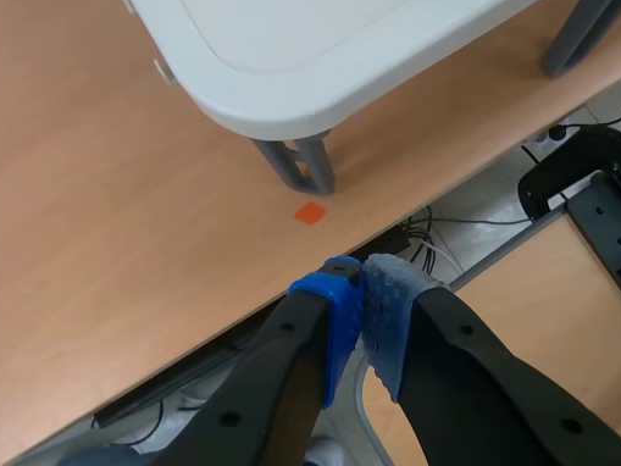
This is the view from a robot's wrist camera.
- the point at (481,110) depth value: 43.9 cm
- the point at (470,86) depth from viewpoint: 44.3 cm
- the point at (417,342) range from camera: 10.0 cm
- camera range to the point at (129,337): 45.6 cm
- the point at (270,143) distance from viewpoint: 32.9 cm
- Distance (the point at (580,16), the point at (481,110)): 10.9 cm
- depth to the point at (580,16): 34.7 cm
- direct distance the point at (417,342)–the point at (129,337): 41.3 cm
